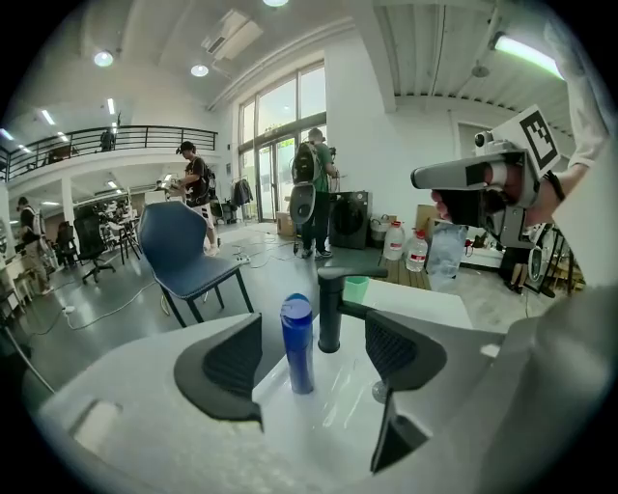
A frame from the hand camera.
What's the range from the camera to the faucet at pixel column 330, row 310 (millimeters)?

Roughly 220mm from the viewpoint.

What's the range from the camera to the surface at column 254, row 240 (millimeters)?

Roughly 2640mm from the viewpoint.

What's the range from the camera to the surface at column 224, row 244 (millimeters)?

Roughly 2437mm from the viewpoint.

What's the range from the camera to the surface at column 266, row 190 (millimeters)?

Roughly 4069mm from the viewpoint.

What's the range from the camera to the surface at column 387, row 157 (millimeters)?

Roughly 2151mm from the viewpoint.

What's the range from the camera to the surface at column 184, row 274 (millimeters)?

Roughly 632mm from the viewpoint.

